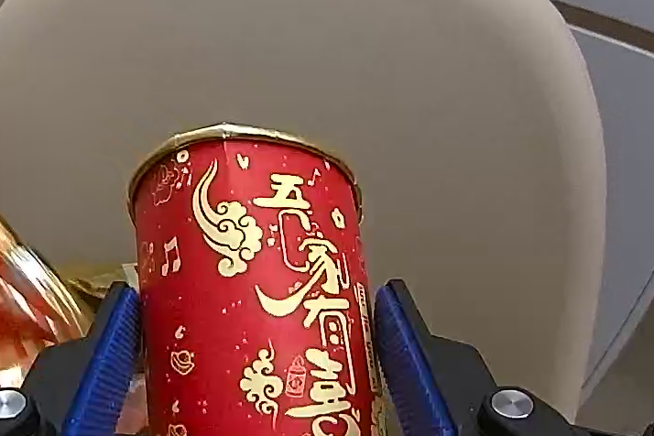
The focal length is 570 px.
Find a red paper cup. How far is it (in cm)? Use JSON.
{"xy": [267, 429], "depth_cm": 9.1}
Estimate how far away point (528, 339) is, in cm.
28.5
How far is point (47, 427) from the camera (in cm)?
7.4
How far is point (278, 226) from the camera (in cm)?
10.9
